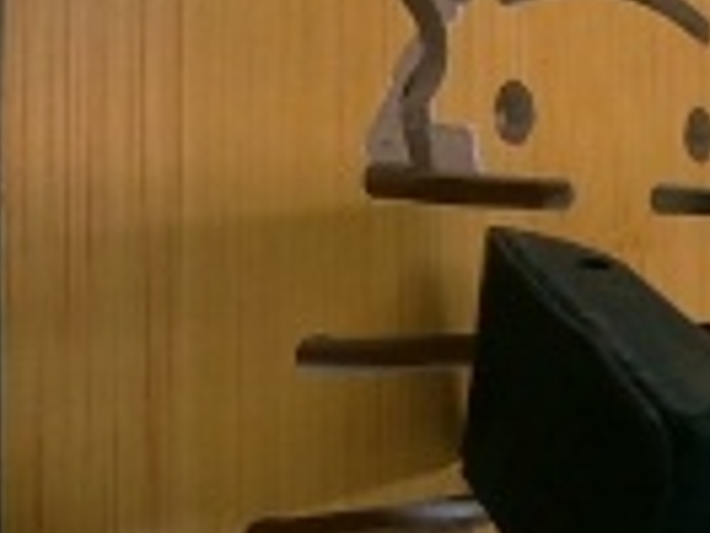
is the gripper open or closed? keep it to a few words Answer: can't tell from this view
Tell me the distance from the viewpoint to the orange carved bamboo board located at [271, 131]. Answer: 9.0 centimetres
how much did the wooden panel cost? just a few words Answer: can't tell from a photo
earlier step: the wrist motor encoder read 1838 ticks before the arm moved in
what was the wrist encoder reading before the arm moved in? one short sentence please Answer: the wrist encoder read 1838 ticks.
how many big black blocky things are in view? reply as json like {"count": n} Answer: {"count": 1}
